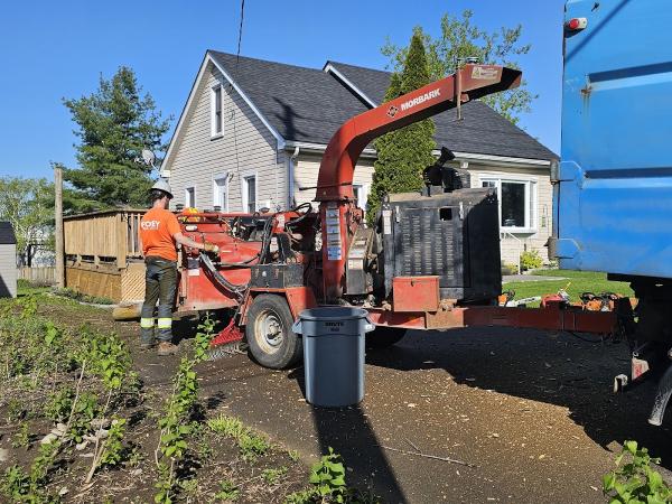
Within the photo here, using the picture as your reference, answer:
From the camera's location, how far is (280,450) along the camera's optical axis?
438 cm

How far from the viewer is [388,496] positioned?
3691mm

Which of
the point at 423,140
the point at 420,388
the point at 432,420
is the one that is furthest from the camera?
the point at 423,140

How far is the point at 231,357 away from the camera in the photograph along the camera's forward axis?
7621mm

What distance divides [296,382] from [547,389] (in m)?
2.52

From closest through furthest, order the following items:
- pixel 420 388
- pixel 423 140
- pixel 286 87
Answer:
1. pixel 420 388
2. pixel 423 140
3. pixel 286 87

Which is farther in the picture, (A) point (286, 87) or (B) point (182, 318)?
(A) point (286, 87)

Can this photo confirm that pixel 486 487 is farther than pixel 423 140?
No

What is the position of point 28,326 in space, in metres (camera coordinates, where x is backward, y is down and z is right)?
(-8.61, 1.04, -4.31)

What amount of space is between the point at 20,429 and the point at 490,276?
435 cm

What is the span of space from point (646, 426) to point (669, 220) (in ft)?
6.58

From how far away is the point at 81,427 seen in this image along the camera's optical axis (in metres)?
4.53

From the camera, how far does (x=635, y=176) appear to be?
12.4 feet

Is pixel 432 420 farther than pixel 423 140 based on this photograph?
No

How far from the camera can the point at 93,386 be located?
6.05m

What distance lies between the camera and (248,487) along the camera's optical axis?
12.2ft

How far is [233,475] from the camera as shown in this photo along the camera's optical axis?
3916 millimetres

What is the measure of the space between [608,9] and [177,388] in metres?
3.81

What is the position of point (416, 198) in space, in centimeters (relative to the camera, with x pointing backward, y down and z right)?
(-622, -54, 81)

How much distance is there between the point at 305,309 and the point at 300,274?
87 centimetres

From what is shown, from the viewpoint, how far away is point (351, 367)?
5.50m

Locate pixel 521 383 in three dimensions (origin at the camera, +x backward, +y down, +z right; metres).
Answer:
(-6.25, 1.34, 1.89)

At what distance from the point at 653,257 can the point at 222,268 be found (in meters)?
5.89
